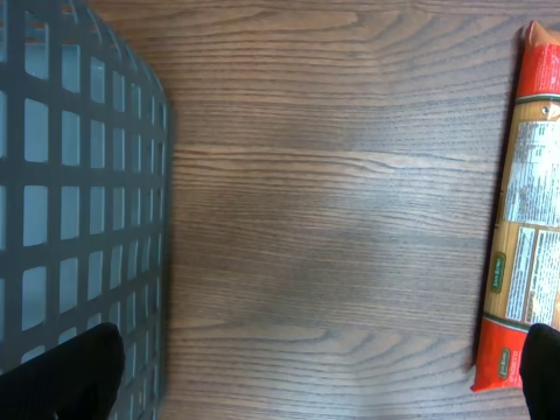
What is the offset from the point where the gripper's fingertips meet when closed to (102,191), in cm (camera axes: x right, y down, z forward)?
(-11.9, -4.5, 15.3)

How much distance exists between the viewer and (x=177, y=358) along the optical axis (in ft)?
1.239

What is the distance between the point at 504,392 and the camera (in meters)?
0.321

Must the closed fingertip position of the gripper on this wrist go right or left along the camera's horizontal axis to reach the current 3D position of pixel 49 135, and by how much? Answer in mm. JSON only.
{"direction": "left", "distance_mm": 122}

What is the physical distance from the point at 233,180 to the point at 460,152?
206 millimetres

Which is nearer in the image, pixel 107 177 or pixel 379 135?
pixel 107 177

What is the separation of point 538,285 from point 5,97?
35.0 cm

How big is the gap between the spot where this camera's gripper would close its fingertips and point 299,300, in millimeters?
263

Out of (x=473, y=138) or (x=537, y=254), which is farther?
(x=473, y=138)

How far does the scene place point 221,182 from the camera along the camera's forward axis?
1.185ft

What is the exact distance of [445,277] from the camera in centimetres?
32.7

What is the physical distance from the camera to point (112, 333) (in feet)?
0.318

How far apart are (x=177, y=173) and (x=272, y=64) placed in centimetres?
13.4

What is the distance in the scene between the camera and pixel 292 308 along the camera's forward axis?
354mm

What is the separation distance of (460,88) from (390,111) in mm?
64

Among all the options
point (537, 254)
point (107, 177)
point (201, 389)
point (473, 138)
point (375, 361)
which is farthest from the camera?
point (201, 389)

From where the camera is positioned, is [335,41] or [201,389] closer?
[335,41]

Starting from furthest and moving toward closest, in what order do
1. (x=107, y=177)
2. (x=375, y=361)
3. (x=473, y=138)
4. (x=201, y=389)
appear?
(x=201, y=389)
(x=375, y=361)
(x=473, y=138)
(x=107, y=177)

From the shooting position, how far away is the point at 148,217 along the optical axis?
31.9 centimetres

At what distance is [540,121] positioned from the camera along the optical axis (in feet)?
0.911

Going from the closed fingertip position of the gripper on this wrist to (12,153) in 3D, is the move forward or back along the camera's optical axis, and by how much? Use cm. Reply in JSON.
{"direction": "forward", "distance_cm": 8.0}

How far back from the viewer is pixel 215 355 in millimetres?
370

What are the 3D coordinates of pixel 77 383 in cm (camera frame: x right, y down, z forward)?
(-4.2, 3.6, 8.2)

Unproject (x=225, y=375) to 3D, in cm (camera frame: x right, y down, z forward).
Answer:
(-5.1, 15.9, 36.9)

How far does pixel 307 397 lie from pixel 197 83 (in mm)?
312

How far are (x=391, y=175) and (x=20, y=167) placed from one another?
0.264m

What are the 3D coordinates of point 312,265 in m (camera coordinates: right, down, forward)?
(0.030, 0.051, 0.349)
